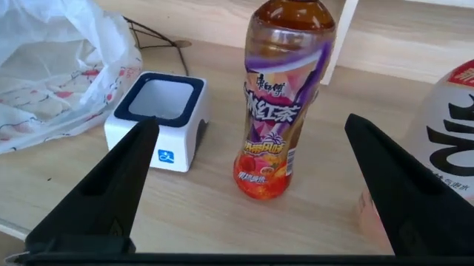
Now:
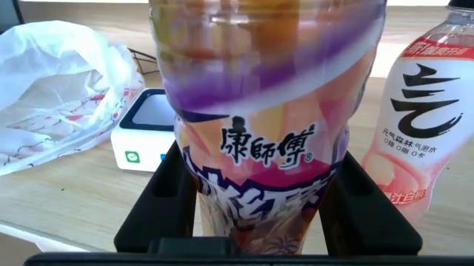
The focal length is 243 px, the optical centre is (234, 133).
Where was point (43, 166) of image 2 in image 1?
[27, 151]
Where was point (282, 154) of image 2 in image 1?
moved
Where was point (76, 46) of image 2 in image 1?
[66, 11]
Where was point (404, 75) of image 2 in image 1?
[450, 105]
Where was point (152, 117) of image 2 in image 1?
[149, 107]
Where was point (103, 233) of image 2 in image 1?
hidden
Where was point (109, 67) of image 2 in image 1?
[104, 41]
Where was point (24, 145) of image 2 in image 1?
[6, 123]
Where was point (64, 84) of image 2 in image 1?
[53, 53]
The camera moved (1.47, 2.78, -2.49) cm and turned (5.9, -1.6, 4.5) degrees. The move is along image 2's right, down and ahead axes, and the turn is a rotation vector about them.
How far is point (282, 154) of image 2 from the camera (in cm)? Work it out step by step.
In image 1: it moved, so can't triangulate
Depth by eye ~ 7.0 cm
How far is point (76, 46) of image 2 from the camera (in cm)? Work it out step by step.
In image 1: (66, 11)
Lens distortion: small
Corrected for the turn = (66, 11) rotated by (-5.9, 1.6, -4.5) degrees = (75, 55)
Parallax in y = 55 - 46 = 9 px, too small to triangulate
Depth by eye ~ 48.4 cm
